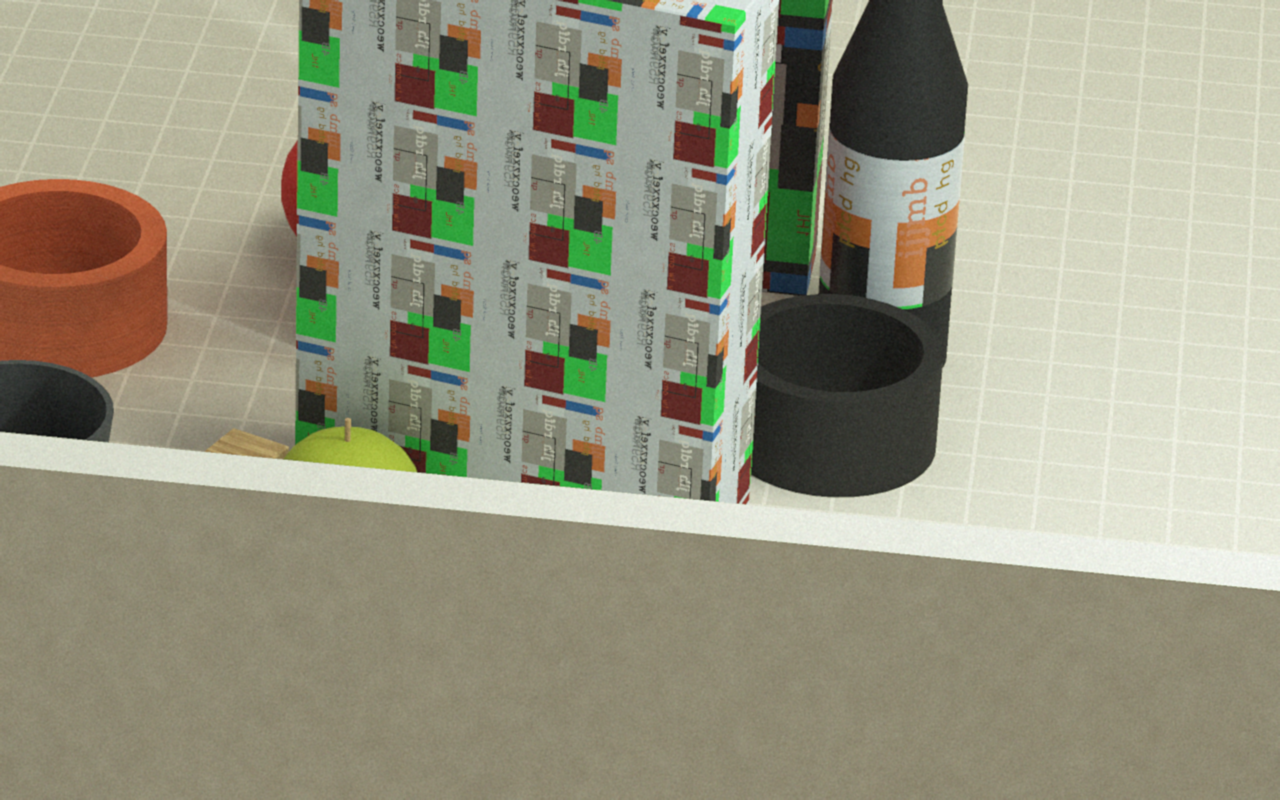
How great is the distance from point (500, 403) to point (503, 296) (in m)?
0.052

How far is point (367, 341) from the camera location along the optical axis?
7.554ft

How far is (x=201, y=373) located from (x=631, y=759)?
0.681 m

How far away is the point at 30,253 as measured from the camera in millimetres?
2492

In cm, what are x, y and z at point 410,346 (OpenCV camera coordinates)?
(-9.6, -2.2, 229.6)

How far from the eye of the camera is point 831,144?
241.5cm

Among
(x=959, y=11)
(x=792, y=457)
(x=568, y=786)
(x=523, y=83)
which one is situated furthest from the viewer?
(x=959, y=11)

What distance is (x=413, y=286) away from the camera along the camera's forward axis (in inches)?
89.79

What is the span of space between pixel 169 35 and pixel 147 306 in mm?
314

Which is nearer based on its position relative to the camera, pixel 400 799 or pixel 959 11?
pixel 400 799

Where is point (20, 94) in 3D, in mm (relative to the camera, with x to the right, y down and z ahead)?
(-300, -148, 2659)

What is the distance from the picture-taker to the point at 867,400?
2348mm

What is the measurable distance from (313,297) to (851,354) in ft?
0.871

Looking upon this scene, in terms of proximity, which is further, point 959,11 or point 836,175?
point 959,11

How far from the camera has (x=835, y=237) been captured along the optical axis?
7.968 ft

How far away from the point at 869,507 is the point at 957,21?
0.470 metres

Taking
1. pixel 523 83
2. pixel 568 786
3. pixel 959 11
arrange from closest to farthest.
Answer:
pixel 568 786 < pixel 523 83 < pixel 959 11

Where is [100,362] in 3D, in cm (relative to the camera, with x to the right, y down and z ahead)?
(-23.9, -1.7, 243.0)

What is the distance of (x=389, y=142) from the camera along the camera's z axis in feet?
7.383

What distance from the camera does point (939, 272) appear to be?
2434mm

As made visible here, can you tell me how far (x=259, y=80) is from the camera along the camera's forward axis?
8.796 feet

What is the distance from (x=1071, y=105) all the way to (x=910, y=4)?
0.337 metres
